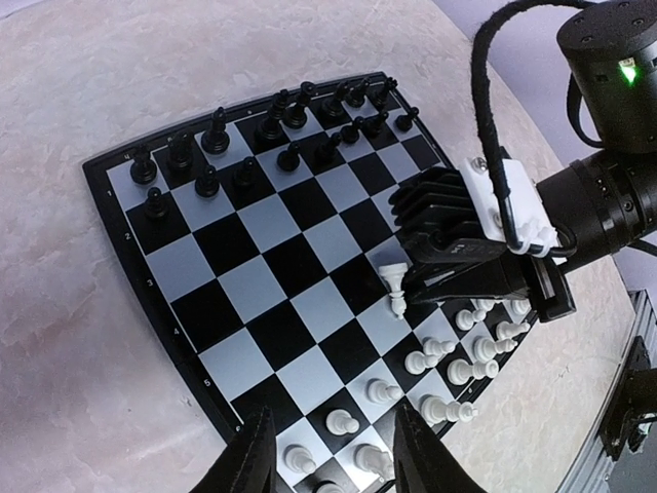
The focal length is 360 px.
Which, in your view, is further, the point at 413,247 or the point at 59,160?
the point at 59,160

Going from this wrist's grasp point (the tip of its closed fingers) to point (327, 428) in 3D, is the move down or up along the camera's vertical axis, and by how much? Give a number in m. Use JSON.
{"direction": "down", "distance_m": 0.058}

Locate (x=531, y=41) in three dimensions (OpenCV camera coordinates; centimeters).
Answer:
(32.3, -32.9, 45.4)

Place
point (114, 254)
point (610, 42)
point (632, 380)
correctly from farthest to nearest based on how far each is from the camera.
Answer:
point (632, 380) > point (114, 254) > point (610, 42)

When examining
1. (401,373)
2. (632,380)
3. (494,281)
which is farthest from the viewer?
(632,380)

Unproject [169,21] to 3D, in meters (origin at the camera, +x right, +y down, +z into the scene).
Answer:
(-0.152, -0.214, 0.275)

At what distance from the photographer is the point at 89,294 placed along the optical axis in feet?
0.61

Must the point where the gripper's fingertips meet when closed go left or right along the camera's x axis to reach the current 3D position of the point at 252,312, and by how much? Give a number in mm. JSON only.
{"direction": "left", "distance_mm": 47}

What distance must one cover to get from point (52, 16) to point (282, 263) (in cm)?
33.5

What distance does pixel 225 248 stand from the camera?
0.21 metres

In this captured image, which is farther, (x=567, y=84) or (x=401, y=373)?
(x=567, y=84)

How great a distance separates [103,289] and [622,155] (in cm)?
30.5

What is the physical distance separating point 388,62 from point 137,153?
0.30 m

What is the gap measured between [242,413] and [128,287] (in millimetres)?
102

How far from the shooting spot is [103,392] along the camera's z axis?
0.560 ft

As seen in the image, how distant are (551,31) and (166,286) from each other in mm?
610

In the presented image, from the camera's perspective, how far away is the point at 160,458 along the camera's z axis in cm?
17.1

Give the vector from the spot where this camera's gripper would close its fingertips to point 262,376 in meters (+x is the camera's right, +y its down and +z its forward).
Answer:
(-0.040, 0.023, 0.102)

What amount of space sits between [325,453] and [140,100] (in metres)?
0.28

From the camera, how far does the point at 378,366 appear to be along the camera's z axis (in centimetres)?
22.4

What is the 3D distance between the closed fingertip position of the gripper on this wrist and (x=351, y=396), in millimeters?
125

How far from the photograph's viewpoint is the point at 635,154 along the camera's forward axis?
0.14m

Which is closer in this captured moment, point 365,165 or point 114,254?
point 114,254

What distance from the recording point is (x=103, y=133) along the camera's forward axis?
22.0 centimetres

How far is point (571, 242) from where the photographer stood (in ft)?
0.50

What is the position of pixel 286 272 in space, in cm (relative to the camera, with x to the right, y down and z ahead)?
(-2.6, 1.6, 22.3)

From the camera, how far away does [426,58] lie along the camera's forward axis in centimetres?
40.0
